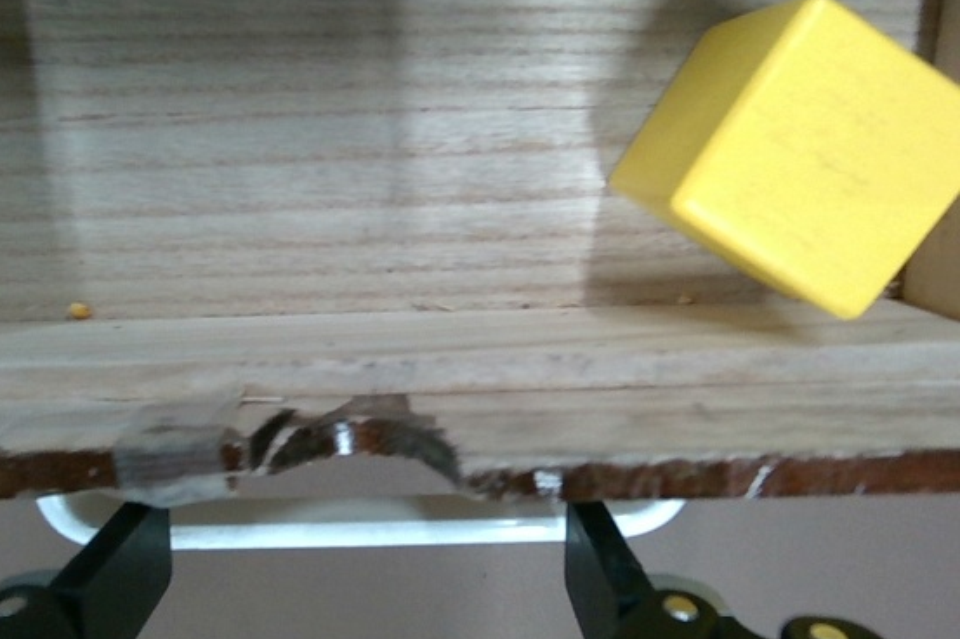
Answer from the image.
The range from the camera to the handle at pixel column 353, row 523 is 0.16 m.
